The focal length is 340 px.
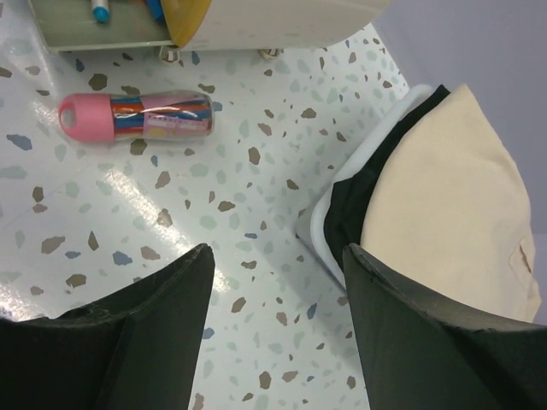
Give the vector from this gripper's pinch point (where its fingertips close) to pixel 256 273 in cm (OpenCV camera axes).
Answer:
(-2.6, 5.7, 24.9)

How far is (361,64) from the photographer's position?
0.498 m

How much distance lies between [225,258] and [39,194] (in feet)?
0.614

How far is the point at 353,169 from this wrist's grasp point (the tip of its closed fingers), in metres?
0.212

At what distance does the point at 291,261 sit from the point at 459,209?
199 mm

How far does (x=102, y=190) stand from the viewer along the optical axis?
0.323 meters

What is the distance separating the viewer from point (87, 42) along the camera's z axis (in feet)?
1.038

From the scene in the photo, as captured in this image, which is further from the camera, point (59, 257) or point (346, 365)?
point (346, 365)

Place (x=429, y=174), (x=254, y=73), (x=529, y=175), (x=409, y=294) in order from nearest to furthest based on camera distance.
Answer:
(x=409, y=294) < (x=429, y=174) < (x=254, y=73) < (x=529, y=175)

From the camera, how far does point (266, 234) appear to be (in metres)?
0.407

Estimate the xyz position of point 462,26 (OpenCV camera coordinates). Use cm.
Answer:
(25.6, -25.8, 46.5)

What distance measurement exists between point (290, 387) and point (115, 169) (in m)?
0.323

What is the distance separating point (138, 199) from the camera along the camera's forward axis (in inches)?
13.34

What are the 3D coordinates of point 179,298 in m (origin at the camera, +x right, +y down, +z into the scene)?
(-0.030, 0.026, 0.099)

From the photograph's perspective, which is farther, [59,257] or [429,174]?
[429,174]

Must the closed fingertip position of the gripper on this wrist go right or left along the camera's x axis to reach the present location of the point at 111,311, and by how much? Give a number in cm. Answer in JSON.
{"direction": "left", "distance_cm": 3.7}

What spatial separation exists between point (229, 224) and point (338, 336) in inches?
8.59

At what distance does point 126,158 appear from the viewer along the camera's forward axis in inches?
13.18

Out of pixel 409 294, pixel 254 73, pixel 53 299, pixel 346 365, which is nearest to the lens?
pixel 409 294

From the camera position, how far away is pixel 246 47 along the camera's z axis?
1.017ft

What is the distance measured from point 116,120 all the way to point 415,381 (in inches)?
12.15

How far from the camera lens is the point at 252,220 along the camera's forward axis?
1.310 ft

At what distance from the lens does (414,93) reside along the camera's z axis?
1.287 feet

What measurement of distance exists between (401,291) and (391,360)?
1.7 centimetres

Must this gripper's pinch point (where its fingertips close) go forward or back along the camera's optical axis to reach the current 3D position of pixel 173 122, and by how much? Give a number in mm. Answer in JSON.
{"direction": "forward", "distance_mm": 170}

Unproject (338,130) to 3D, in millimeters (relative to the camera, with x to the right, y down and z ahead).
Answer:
(81, -112, 469)
